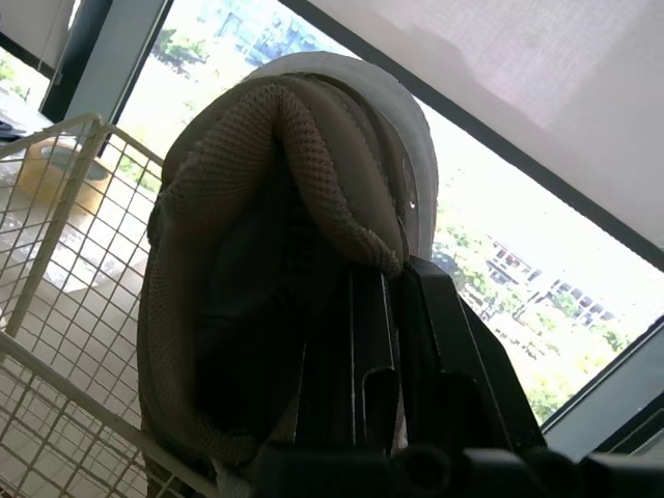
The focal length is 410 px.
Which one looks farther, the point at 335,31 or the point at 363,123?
the point at 335,31

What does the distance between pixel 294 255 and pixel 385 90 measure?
2.53 inches

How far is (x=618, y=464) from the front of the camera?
50 mm

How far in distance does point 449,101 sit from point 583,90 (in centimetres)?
22.0

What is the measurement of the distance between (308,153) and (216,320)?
1.98 inches

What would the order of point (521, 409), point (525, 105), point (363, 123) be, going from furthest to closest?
point (525, 105)
point (363, 123)
point (521, 409)

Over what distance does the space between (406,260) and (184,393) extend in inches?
2.37

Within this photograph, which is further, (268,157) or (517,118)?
(517,118)

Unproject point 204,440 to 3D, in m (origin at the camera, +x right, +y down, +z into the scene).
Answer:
(-0.031, 0.047, 0.097)

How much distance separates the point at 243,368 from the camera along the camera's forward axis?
0.102m

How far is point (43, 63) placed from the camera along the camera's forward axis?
0.893 metres

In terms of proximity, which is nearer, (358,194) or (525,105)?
(358,194)

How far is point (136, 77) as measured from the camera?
99.0 cm

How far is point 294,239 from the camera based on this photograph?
0.092 meters

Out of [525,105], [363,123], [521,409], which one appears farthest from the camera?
[525,105]

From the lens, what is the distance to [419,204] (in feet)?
0.392

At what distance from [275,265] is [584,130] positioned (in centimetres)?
78.3

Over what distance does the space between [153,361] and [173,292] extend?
0.70 inches

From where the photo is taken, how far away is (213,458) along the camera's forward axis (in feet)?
0.327

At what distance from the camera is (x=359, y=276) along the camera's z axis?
0.258 ft

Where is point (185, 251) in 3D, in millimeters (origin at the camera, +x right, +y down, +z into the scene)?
(-32, 1, 88)

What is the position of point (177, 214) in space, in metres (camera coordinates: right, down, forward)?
(-0.030, -0.006, 0.080)

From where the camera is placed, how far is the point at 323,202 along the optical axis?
0.075 m
